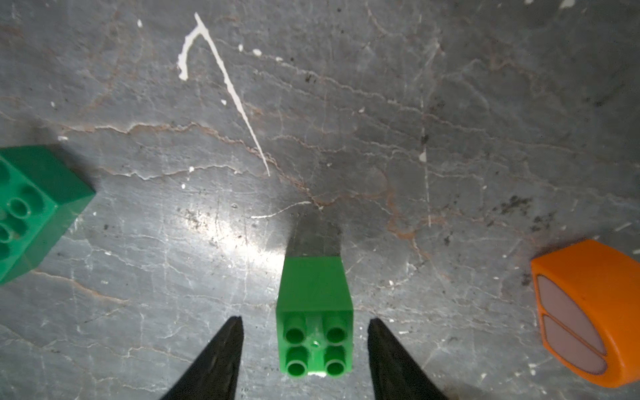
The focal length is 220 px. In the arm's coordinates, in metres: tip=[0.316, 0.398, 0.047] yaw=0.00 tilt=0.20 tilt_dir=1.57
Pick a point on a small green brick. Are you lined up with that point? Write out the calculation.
Small green brick: at (314, 309)
Spot straight below the gripper: (309, 328)
Gap right in the image ~ 0.001 m
Gap up in the image ~ 0.011 m
Image right, in the arm's axes = (cos(yaw), sin(yaw)) = (cos(0.00), sin(0.00)) = (1.000, 0.000)
Image up, in the arm's axes = (-sin(yaw), cos(yaw)) = (0.000, 1.000)
Move = gap right * image right + gap up * image up = 0.001 * (1.000, 0.000) + 0.011 * (0.000, 1.000) = (0.001, 0.011) m
New position = tip + move = (0.316, 0.398) + (0.001, 0.011) = (0.317, 0.409) m
Length of the move = sqrt(0.001**2 + 0.011**2) = 0.011 m
Lined up (within 0.02 m)? 0.011 < 0.02, so yes
